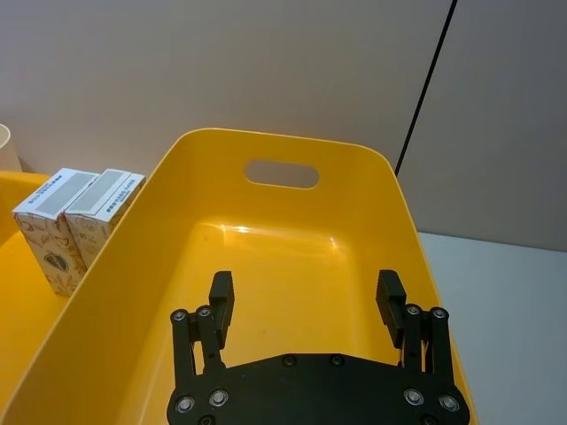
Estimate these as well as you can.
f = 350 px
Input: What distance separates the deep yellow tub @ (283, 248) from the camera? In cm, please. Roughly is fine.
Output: 39
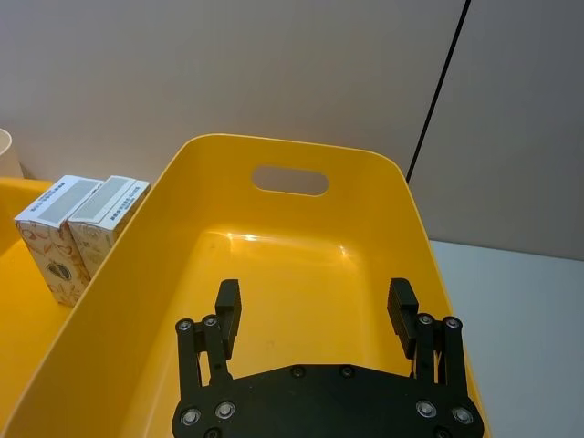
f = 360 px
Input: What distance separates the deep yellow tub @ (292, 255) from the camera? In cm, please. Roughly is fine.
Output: 40
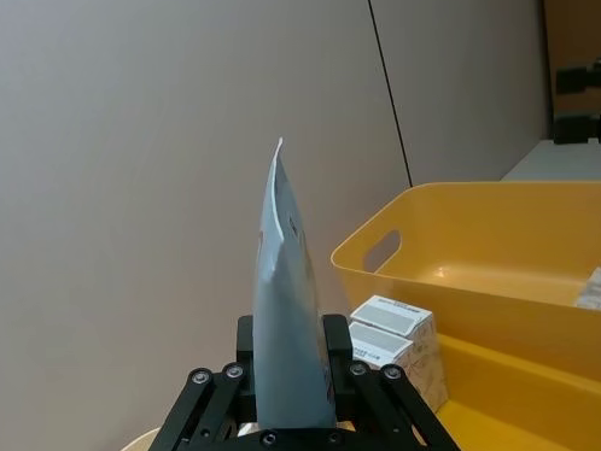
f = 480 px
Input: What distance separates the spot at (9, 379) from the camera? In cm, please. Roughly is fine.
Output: 33
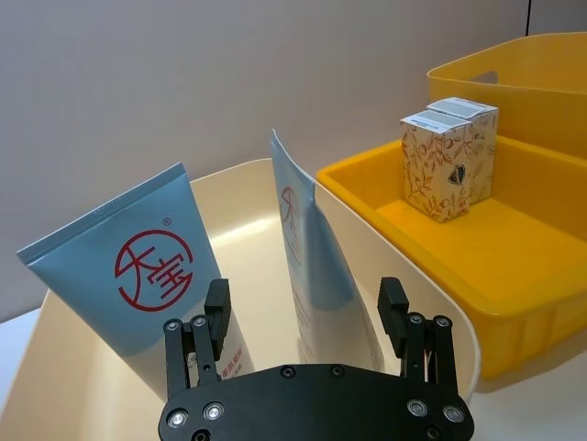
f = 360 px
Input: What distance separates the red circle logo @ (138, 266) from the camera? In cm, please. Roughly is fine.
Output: 17
